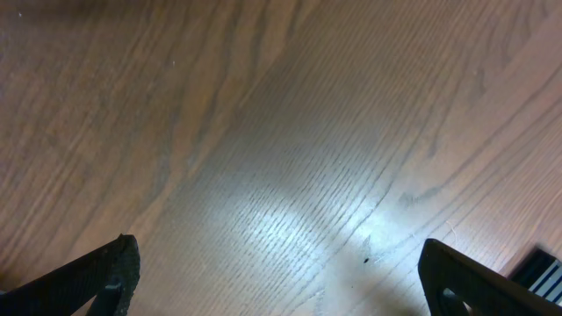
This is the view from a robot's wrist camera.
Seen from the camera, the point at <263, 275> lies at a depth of 28 centimeters.
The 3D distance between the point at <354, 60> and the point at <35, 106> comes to 25 centimeters.
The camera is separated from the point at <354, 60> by 24 centimeters.
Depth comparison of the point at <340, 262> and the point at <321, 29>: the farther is the point at <340, 262>.
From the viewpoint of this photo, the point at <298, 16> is 22 centimeters away.
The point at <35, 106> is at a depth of 21 centimeters.
